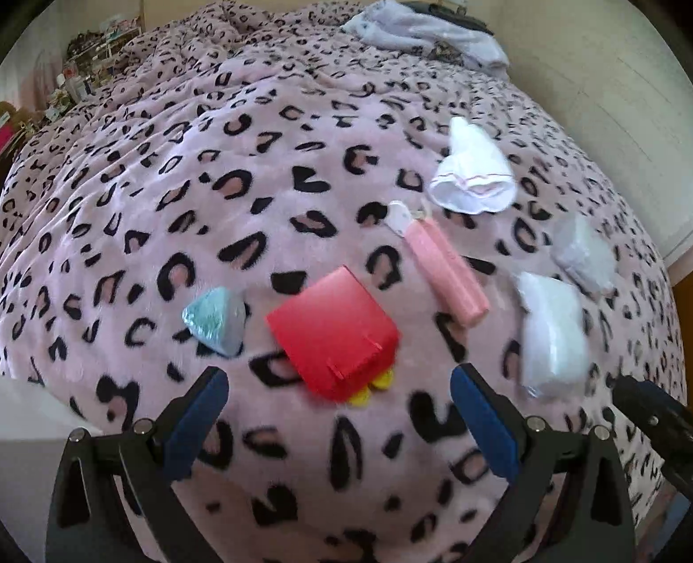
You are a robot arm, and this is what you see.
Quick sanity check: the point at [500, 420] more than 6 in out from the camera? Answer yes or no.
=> no
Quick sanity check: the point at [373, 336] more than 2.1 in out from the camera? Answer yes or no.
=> yes
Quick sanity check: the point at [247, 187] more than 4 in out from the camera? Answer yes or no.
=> yes
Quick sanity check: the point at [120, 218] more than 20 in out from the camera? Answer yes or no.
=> no
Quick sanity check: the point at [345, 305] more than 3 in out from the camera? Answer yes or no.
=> yes
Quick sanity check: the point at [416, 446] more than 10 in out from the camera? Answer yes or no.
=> no
